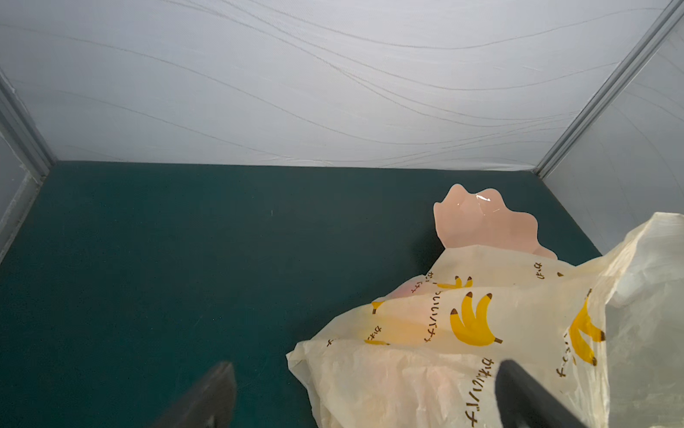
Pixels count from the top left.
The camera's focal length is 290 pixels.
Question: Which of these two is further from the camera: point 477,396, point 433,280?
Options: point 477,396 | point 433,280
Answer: point 433,280

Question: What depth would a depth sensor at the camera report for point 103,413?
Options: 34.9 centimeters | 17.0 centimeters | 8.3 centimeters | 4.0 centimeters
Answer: 34.9 centimeters

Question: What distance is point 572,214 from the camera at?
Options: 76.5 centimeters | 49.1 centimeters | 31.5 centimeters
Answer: 76.5 centimeters

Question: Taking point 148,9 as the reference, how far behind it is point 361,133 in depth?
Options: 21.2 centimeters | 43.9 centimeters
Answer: 21.2 centimeters

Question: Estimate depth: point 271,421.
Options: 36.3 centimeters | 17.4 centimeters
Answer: 36.3 centimeters

